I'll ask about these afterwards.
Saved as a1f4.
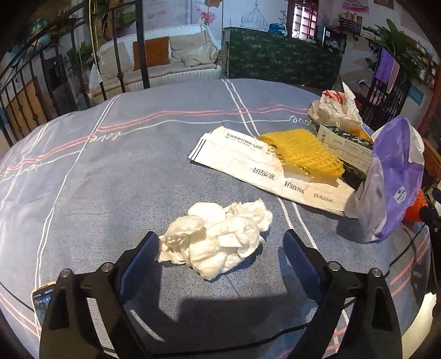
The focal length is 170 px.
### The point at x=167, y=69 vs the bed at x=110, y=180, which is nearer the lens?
the bed at x=110, y=180

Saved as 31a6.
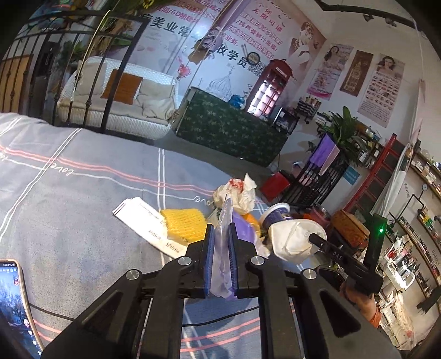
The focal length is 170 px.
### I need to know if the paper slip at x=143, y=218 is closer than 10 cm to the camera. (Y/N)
N

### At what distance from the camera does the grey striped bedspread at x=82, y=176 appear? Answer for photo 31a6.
roughly 26.9 cm

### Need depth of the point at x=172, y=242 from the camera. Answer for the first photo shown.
roughly 10.3 cm

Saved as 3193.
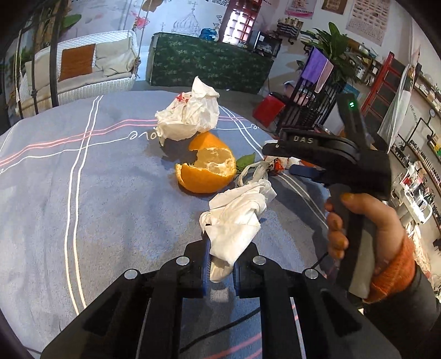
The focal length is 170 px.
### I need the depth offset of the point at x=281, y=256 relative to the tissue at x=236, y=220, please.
roughly 4.3 cm

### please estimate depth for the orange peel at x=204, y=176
roughly 18.8 cm

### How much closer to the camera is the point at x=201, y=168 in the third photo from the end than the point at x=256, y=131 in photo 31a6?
245.0 cm

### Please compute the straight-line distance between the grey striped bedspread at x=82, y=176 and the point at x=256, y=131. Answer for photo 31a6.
roughly 267.2 cm

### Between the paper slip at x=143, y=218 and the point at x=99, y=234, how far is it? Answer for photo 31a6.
roughly 8.5 cm

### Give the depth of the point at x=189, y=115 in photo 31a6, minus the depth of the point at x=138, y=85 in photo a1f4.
114.2 cm

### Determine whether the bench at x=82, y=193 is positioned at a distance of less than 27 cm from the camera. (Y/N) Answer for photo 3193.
Y

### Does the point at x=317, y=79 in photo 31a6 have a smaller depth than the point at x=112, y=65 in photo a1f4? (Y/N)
N

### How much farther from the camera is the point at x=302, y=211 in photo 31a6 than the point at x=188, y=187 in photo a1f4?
194.8 cm

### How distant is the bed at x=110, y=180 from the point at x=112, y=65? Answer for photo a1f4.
roughly 169.0 cm

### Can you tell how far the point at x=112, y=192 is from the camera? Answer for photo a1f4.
roughly 16.0 cm

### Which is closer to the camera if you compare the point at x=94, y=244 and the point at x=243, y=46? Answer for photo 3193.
the point at x=94, y=244

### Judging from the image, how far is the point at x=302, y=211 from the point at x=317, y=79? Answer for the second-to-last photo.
roughly 261.2 cm

